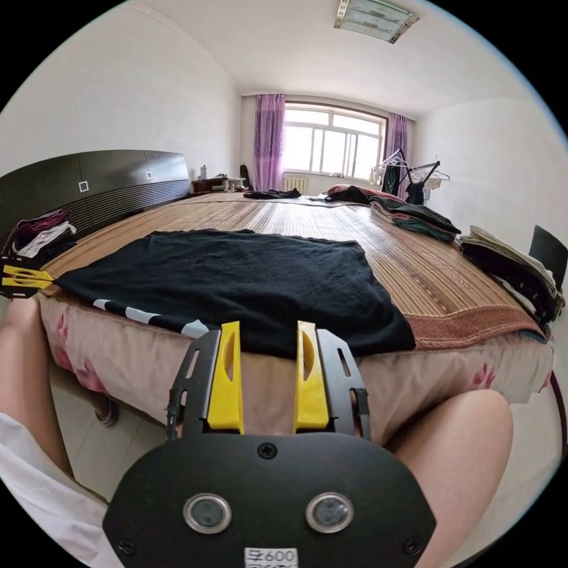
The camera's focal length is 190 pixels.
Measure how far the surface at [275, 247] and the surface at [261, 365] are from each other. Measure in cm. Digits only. 45.2
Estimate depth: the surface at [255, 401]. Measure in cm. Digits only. 24.9
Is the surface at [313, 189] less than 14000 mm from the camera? yes
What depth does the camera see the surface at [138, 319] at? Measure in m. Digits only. 0.303
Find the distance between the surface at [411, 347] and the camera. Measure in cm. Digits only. 25.6
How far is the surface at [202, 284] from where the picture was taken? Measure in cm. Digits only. 41.6
